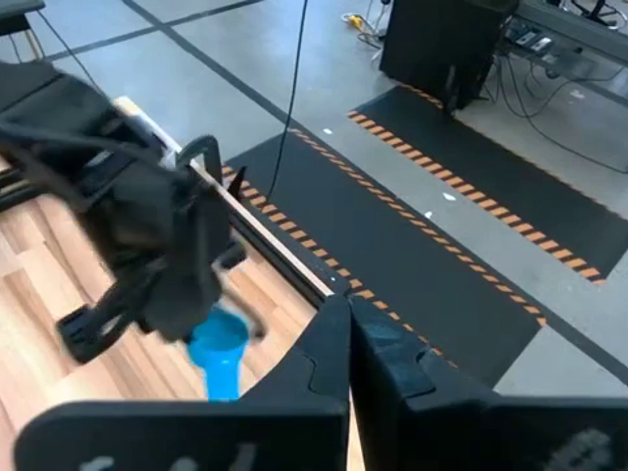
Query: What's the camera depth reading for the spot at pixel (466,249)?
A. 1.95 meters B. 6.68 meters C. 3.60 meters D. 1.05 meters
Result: A
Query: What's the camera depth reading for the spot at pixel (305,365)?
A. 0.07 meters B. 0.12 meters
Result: A
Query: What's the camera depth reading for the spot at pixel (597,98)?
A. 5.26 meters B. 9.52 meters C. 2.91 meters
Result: C
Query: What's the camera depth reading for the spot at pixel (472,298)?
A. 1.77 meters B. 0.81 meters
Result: A
